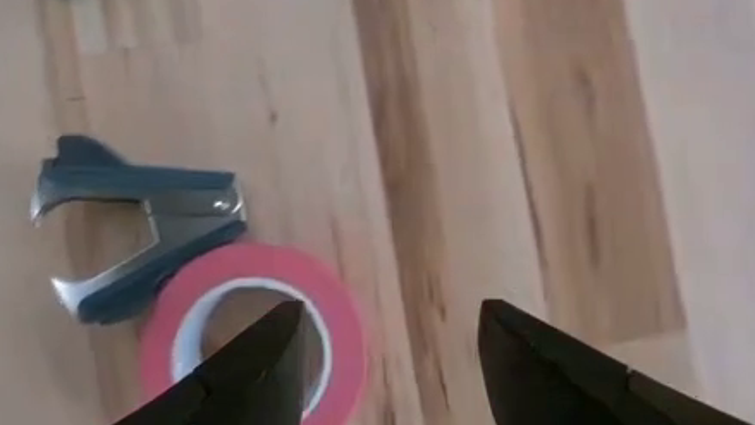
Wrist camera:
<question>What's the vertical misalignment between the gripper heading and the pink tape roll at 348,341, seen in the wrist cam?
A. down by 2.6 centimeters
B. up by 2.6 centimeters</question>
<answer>A. down by 2.6 centimeters</answer>
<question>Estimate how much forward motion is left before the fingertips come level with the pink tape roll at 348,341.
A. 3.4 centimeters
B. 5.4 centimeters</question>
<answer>A. 3.4 centimeters</answer>
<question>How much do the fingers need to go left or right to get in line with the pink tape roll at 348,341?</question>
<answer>Left by 1.1 centimeters.</answer>
